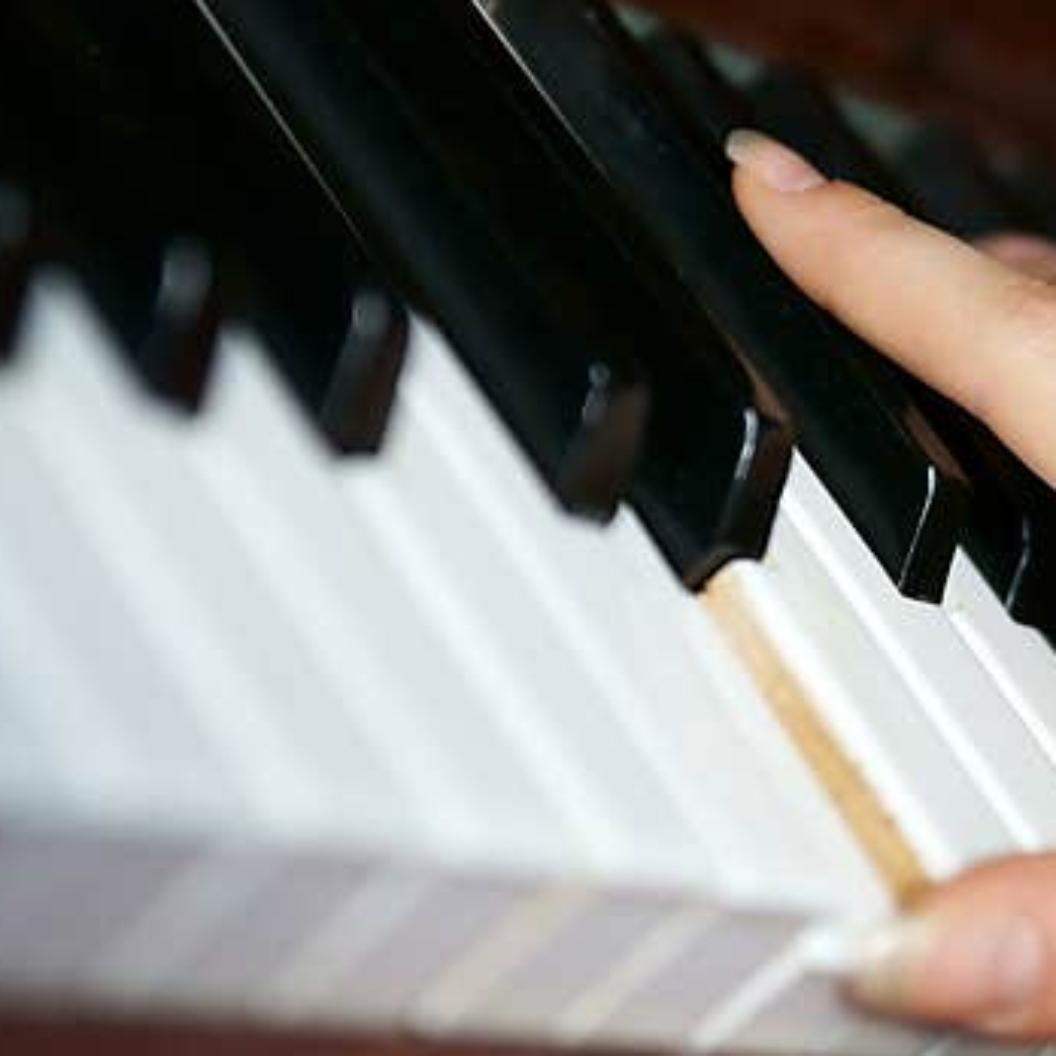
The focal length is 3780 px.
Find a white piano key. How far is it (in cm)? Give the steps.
Position in the image: (641, 666)
Edges: (417, 356), (836, 908)
Size in the image = √((836 − 417)² + (908 − 356)²) = 693 px
Physical size ≈ 5.6 cm
Distance = focal length × physical size / size in the image = 3780 × 5.6 / 693 = 30.5 cm
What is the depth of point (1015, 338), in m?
0.34
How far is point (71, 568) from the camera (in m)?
0.27
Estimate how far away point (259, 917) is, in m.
0.27
